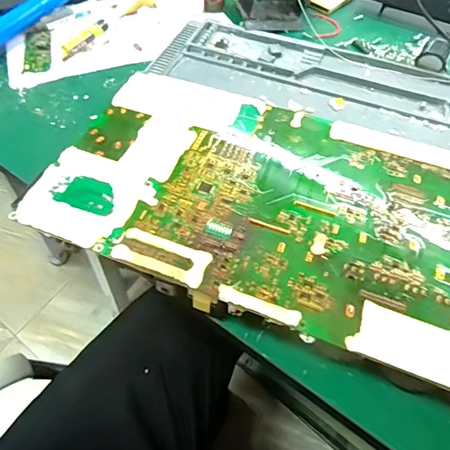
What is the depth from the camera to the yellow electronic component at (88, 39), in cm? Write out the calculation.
Edges: (61, 56), (107, 23)
True size across the line of sight ≈ 7.3 cm
Apparent size = √((107 − 61)² + (56 − 23)²) = 57 px
Focal length ≈ 400 px
Depth = focal length × true size ÷ apparent size = 400 × 7.3 ÷ 57 = 51.2 cm
